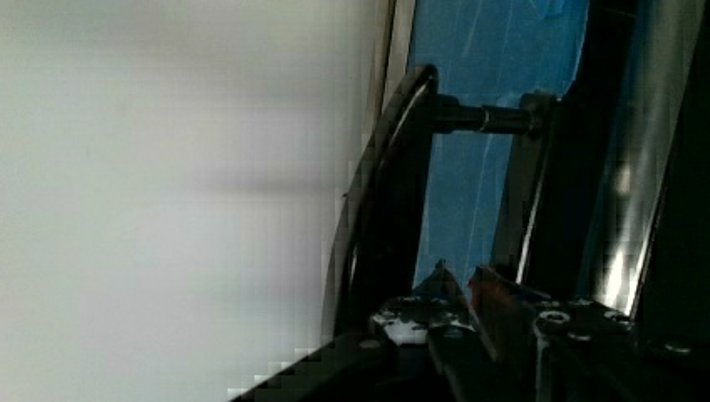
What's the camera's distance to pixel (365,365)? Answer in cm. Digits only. 10.2
